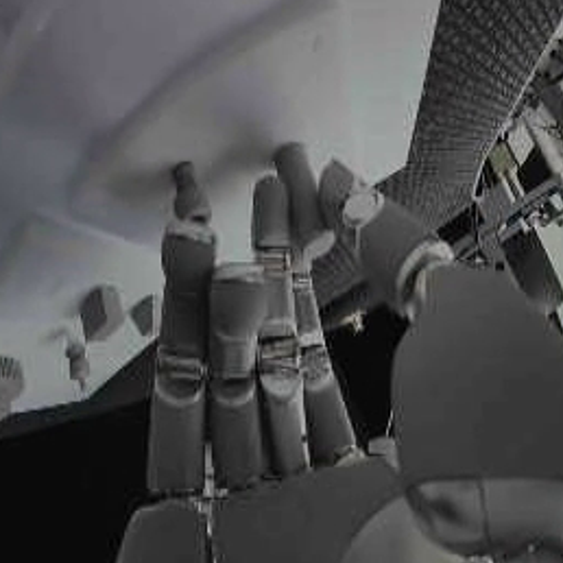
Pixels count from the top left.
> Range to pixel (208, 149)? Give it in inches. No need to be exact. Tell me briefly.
Pixel (208, 149) is at a depth of 4 inches.
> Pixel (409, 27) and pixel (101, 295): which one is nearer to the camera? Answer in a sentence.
Of pixel (101, 295) and pixel (409, 27), the one nearer the lens is pixel (409, 27).
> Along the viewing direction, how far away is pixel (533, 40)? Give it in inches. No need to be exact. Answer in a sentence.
From the viewpoint of this photo, pixel (533, 40) is 5 inches away.
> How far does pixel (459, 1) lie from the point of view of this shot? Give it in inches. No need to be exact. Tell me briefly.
The image puts pixel (459, 1) at a depth of 4 inches.
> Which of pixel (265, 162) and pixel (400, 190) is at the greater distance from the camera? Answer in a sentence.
Between pixel (265, 162) and pixel (400, 190), the object deeper in the scene is pixel (400, 190).
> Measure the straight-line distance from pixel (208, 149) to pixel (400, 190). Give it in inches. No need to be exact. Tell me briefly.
distance from pixel (208, 149) to pixel (400, 190) is roughly 9 inches
